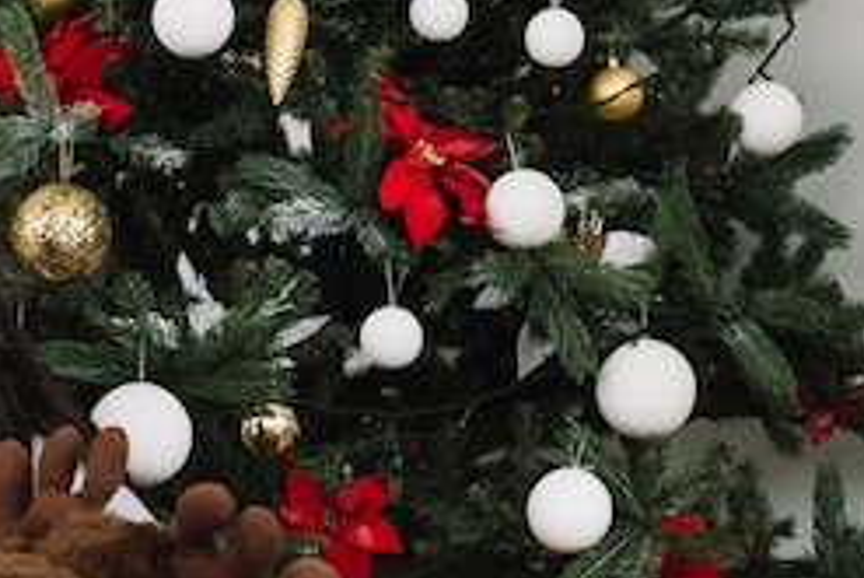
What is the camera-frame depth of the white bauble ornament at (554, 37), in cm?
287.5
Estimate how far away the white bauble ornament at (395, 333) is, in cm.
279.3
